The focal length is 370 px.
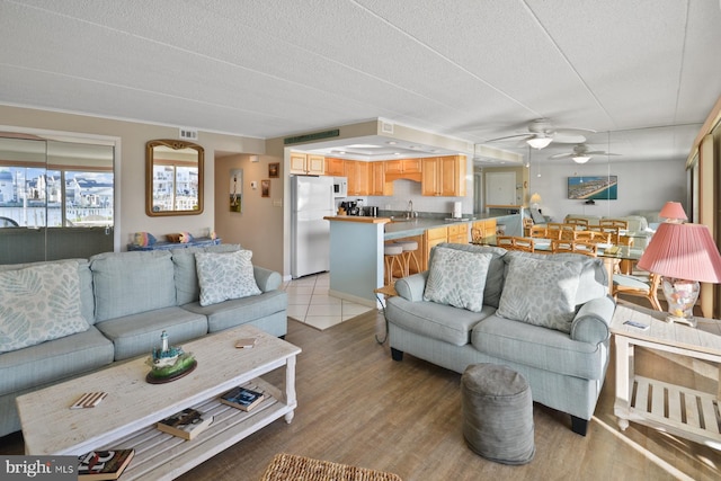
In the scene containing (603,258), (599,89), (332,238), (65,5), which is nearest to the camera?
(65,5)

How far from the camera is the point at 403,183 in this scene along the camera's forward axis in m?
7.71

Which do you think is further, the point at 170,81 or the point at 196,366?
the point at 170,81

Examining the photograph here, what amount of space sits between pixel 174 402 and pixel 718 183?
16.1 feet

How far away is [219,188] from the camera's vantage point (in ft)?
24.2

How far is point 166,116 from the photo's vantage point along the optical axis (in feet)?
14.5

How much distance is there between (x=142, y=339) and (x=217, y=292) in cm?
72

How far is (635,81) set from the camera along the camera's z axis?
3.08 metres

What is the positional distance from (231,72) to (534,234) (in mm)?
4586

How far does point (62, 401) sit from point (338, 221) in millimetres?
3644

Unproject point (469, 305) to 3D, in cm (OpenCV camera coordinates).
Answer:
(84, 51, 288)

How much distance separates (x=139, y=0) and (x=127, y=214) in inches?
137

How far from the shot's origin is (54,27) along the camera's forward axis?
211 centimetres

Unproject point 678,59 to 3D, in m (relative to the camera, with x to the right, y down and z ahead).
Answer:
(2.21, -1.26, 2.58)

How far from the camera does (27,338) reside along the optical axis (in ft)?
7.39

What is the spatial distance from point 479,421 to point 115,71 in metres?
3.45

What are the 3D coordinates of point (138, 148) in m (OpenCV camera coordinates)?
(-2.80, -1.16, 4.68)

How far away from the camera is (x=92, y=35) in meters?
2.20

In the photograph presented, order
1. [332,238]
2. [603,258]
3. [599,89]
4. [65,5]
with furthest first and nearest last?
[332,238] → [603,258] → [599,89] → [65,5]

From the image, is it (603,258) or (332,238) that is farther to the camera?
(332,238)

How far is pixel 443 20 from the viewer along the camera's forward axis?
2020 millimetres

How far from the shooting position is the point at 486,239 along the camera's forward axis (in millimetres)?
5074

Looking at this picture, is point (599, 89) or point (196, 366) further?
point (599, 89)
